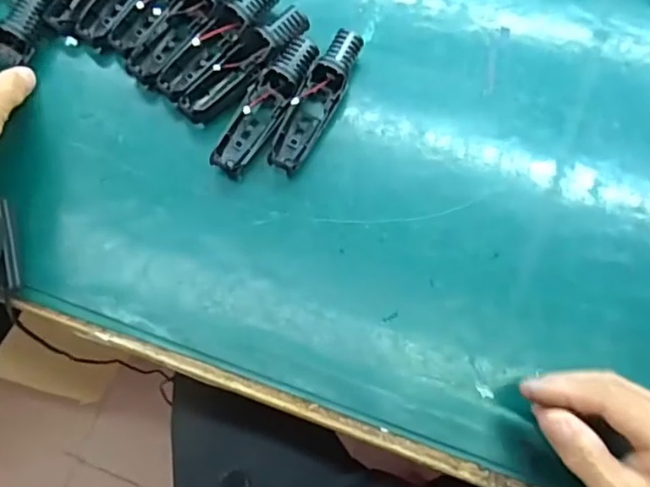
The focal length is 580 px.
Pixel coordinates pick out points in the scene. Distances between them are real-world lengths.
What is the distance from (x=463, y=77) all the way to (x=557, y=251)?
0.157m

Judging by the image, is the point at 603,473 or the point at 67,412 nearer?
the point at 603,473

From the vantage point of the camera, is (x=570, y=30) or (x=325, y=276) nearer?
(x=325, y=276)

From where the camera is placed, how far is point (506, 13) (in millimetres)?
482

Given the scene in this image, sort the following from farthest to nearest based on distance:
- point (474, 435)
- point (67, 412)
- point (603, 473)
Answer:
point (67, 412)
point (474, 435)
point (603, 473)

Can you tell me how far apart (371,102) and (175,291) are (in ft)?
0.696

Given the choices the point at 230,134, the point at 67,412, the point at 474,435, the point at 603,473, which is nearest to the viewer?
the point at 603,473

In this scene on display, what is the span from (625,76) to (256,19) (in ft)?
0.983

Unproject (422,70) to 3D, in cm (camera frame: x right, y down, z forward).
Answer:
(8.0, -14.1, 47.1)

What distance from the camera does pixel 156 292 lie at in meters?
0.428

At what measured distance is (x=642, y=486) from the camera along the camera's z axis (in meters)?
0.316

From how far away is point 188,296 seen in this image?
0.427 metres

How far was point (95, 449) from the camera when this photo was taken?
1.145 meters

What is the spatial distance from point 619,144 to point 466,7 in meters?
0.168

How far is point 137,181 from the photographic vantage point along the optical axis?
451mm

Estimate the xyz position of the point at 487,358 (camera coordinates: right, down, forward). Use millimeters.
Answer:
(116, 82, 412)

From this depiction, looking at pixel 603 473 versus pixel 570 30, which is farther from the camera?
pixel 570 30

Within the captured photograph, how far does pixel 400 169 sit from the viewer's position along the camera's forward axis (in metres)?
0.447

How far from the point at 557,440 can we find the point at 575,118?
10.00 inches

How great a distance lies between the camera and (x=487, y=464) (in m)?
0.394

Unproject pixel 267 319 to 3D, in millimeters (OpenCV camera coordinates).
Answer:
(-42, 56, 423)

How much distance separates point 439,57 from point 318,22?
0.104 metres

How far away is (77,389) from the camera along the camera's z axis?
998mm
